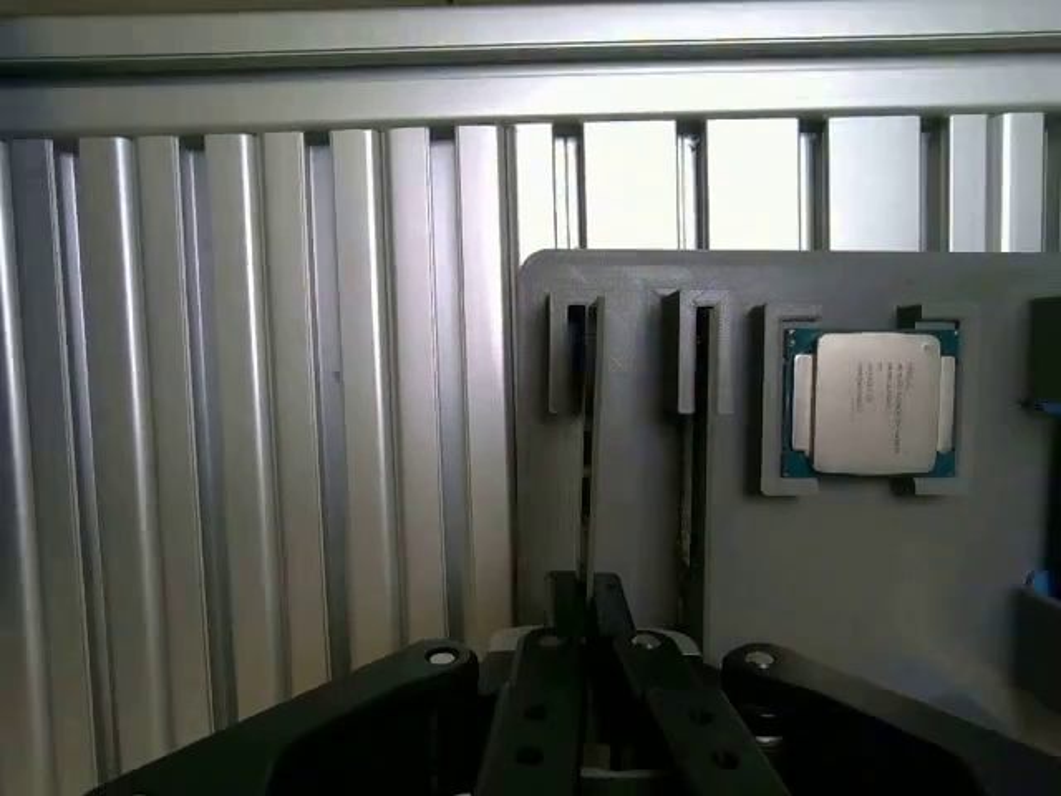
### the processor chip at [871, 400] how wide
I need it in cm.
~3.7 cm

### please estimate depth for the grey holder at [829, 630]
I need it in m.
~0.206 m

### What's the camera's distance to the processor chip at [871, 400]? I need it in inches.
~7.4 in

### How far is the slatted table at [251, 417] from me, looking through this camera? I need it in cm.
~21.0 cm

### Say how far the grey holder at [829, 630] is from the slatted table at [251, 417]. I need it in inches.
~7.8 in

